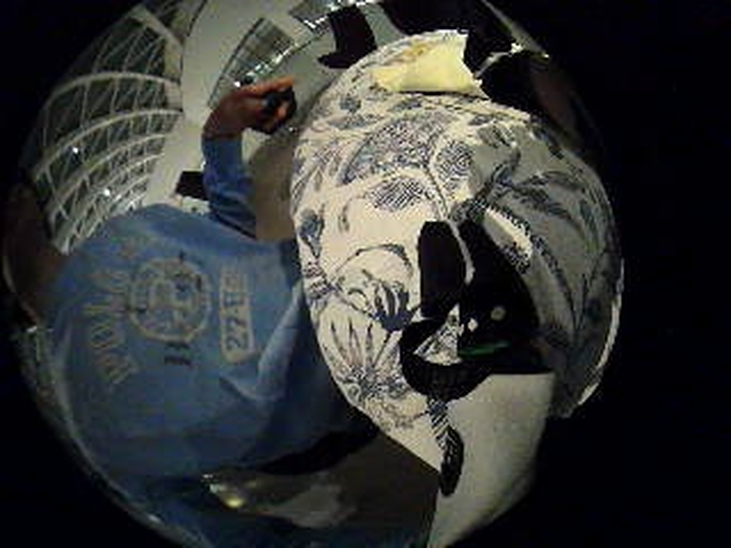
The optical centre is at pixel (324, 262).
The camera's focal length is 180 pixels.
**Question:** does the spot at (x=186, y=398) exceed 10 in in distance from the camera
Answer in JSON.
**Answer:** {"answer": false}

